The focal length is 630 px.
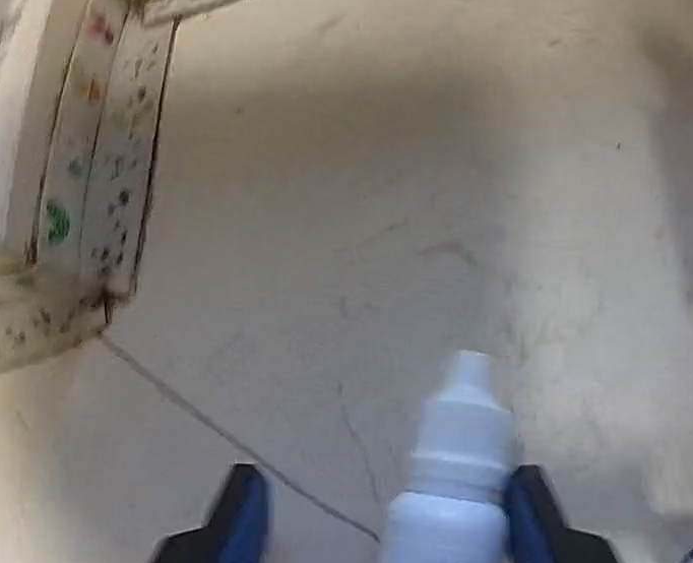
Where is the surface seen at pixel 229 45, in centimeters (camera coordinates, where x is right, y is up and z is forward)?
(-4.2, 8.4, 20.8)

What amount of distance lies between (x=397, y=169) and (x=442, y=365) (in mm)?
58

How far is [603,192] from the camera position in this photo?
0.526ft

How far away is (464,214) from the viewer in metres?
0.17

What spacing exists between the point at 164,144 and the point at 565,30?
0.443ft

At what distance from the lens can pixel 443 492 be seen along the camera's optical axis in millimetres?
112

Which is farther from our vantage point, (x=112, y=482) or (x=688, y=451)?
(x=112, y=482)

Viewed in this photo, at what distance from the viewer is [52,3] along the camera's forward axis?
0.548 ft

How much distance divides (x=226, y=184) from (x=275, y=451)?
8.2cm

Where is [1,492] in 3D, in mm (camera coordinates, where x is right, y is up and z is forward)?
(-115, -67, 175)

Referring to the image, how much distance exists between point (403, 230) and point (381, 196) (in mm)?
12

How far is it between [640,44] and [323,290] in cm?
12.5

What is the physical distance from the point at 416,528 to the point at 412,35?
0.494 feet

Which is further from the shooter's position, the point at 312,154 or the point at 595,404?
the point at 312,154

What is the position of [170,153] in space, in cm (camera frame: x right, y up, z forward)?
(-5.8, 4.2, 19.8)

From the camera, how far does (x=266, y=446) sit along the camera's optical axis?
0.16 meters

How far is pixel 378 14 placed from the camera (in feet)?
0.65

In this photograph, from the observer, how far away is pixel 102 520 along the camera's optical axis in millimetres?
165

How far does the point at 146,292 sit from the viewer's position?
185 mm

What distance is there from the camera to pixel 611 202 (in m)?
0.16
